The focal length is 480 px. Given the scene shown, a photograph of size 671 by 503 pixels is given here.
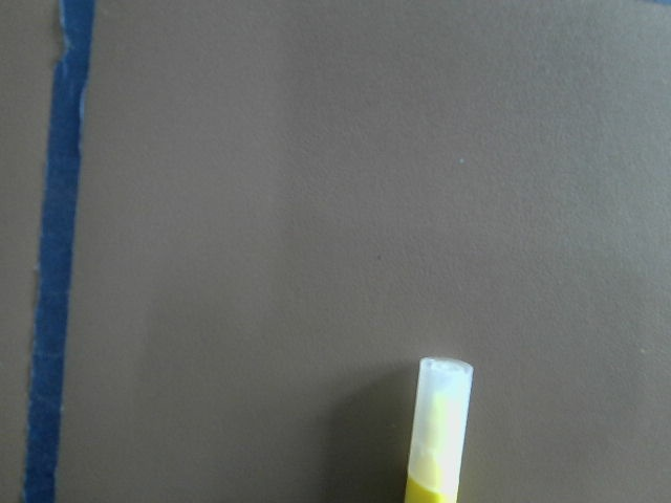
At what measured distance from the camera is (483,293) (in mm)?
150

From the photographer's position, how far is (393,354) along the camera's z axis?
5.92 inches

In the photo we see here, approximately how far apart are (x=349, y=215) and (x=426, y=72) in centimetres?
4.8

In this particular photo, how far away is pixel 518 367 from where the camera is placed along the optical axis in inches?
5.99

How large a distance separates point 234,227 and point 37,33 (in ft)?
0.26

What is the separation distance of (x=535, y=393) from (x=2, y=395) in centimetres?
16.5

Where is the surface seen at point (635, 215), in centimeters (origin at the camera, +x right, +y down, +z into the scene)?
(9.2, -1.1, 14.9)

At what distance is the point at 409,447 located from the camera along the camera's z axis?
153 millimetres

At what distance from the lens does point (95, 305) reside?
0.479ft

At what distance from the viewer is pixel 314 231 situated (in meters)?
0.15

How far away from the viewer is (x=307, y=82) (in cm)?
14.2

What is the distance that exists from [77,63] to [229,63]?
0.04m

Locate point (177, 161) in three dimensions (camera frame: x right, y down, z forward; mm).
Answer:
(-47, -26, 143)

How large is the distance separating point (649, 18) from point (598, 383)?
0.11 meters

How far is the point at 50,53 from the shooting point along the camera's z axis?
13.9cm

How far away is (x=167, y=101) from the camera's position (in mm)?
141

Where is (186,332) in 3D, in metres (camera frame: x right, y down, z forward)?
(-0.046, 0.025, 0.148)

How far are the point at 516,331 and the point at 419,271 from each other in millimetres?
36
